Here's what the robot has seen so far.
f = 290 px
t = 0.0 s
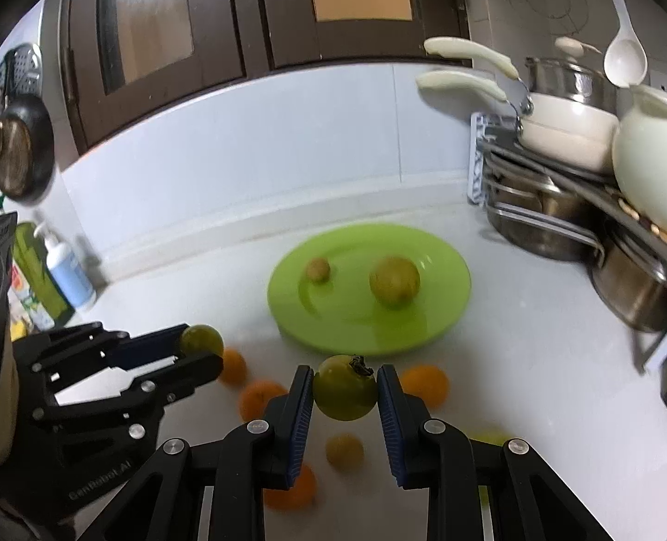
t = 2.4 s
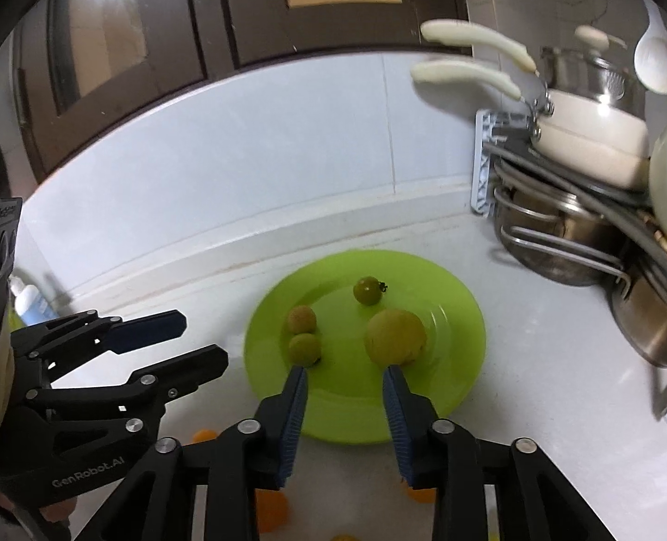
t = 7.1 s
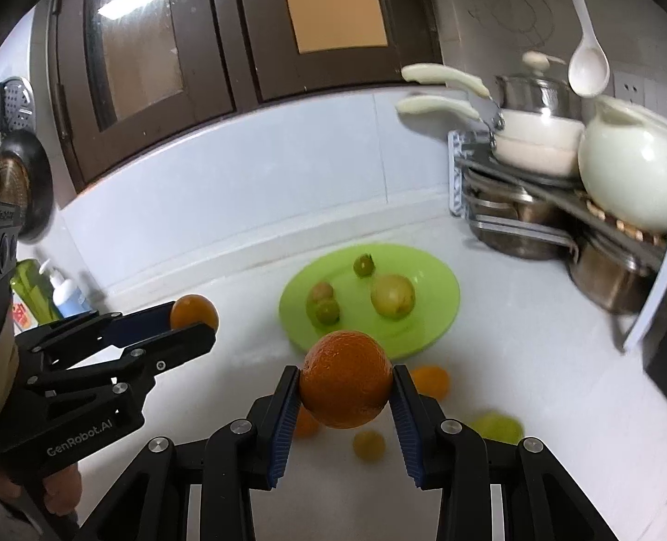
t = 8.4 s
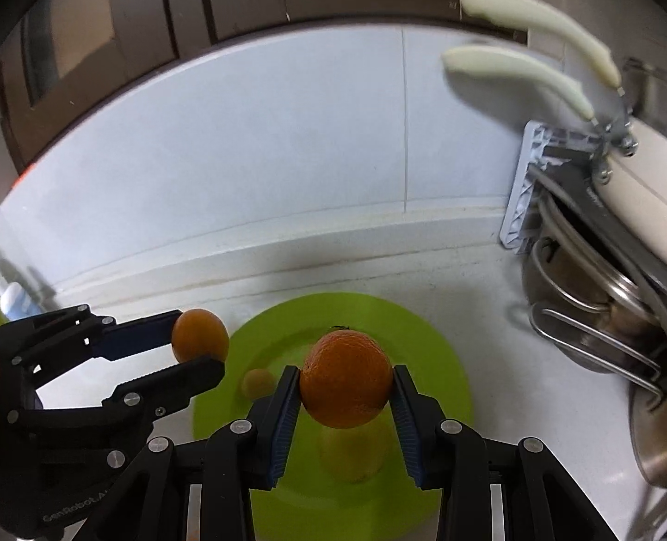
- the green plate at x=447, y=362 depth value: 20.3 centimetres.
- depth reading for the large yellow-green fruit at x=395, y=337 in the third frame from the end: 20.2 centimetres.
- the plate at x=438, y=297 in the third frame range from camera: 31.9 centimetres.
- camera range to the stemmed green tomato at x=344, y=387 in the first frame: 10.5 centimetres.
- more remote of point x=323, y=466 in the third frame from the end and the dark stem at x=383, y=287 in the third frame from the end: The dark stem at x=383, y=287 in the third frame from the end.
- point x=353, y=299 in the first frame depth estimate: 29.8 centimetres.
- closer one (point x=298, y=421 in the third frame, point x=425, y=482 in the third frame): Point x=425, y=482 in the third frame.
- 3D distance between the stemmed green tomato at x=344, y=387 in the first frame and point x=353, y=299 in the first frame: 19.5 centimetres.
